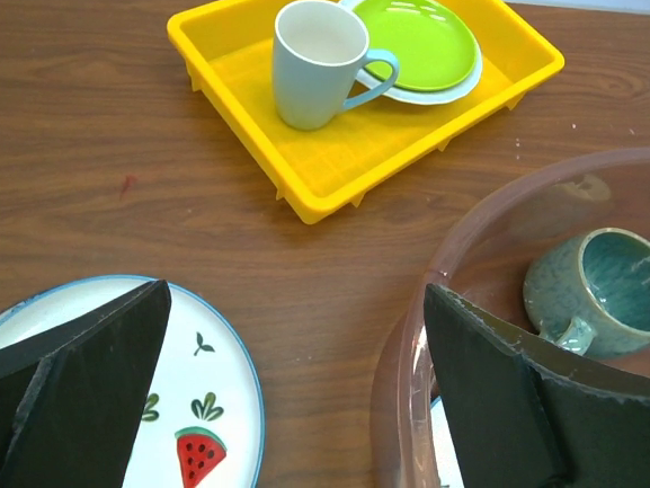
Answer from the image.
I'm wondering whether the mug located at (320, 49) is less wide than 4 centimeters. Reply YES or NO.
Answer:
NO
